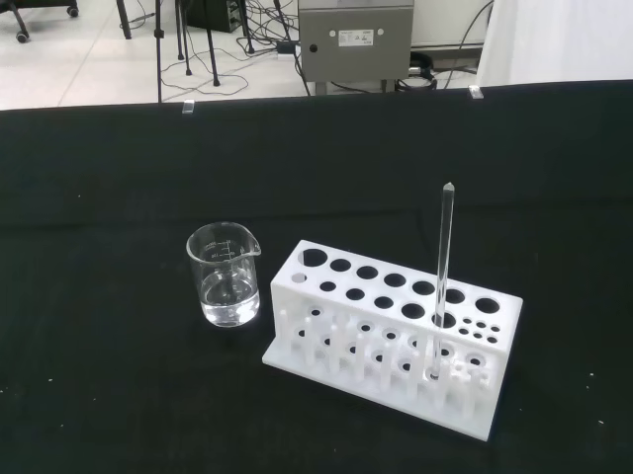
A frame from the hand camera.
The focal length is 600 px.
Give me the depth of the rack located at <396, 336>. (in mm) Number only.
558
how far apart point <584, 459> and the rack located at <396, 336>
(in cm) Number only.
19.2
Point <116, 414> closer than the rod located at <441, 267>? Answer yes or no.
No
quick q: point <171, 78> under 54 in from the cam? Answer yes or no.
No
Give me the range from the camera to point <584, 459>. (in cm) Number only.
53.1
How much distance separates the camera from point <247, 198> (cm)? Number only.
83.6
